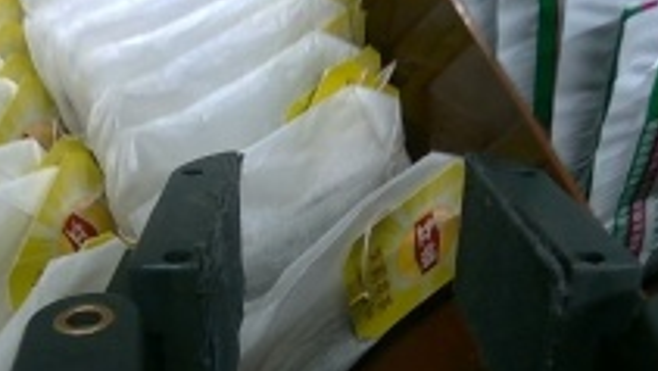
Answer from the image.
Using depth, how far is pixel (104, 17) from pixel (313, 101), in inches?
1.5
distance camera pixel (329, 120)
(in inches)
4.9
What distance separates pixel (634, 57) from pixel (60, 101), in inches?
3.8
